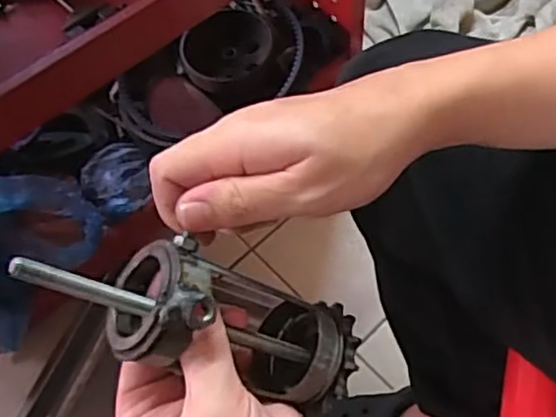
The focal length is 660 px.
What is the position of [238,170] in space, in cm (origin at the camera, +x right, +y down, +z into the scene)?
(-1.7, -1.6, 27.8)

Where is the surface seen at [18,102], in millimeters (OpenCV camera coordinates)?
(-222, -92, 574)

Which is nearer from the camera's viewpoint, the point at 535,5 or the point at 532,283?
the point at 532,283

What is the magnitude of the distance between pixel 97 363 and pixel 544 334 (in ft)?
1.993

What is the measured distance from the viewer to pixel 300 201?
0.901 ft

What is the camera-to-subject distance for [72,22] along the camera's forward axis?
636 mm

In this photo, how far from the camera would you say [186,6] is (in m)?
0.631

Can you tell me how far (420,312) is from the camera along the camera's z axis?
0.535 metres

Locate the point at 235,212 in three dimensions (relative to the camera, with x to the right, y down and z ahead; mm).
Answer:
(-18, 1, 276)

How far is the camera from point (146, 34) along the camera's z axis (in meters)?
0.622

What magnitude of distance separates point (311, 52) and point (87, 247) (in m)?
0.413

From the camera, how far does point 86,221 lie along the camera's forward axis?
0.783 meters

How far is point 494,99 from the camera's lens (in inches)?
11.55

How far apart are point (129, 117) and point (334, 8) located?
0.323m

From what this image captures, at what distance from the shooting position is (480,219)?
0.403 m

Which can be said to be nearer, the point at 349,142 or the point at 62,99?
the point at 349,142

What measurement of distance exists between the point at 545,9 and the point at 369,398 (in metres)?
0.670

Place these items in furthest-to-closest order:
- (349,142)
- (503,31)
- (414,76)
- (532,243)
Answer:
(503,31), (532,243), (414,76), (349,142)

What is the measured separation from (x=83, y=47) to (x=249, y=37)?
0.368 metres

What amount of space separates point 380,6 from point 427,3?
79mm

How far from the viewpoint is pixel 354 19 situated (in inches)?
36.21

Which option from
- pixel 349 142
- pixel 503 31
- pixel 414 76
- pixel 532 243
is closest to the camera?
pixel 349 142
